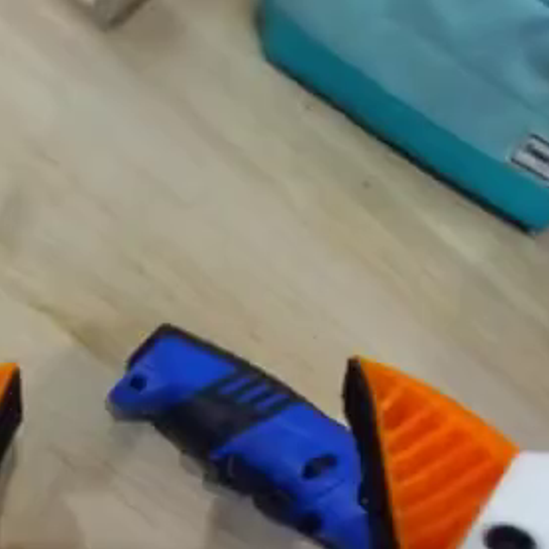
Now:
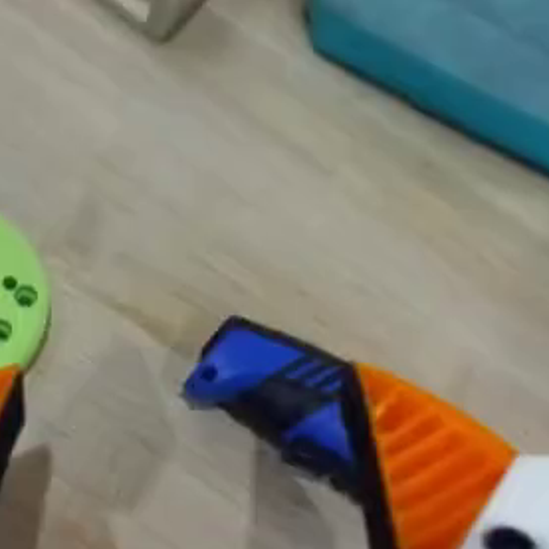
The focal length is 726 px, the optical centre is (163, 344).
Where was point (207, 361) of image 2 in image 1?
[135, 370]
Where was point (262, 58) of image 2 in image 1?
[210, 58]
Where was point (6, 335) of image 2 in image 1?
out of view
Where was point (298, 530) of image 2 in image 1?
out of view
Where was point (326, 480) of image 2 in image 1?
[250, 502]
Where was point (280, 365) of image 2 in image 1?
[212, 379]
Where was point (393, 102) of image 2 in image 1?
[338, 117]
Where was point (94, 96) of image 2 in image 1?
[30, 78]
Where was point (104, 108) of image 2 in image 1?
[40, 92]
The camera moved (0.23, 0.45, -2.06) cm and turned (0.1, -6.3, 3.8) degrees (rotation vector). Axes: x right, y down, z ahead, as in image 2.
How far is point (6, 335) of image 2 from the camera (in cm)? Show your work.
Same point in image 1: out of view, so can't triangulate
Estimated depth: about 31.2 cm
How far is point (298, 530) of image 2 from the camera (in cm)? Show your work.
Same point in image 1: out of view, so can't triangulate
Estimated depth: about 33.2 cm
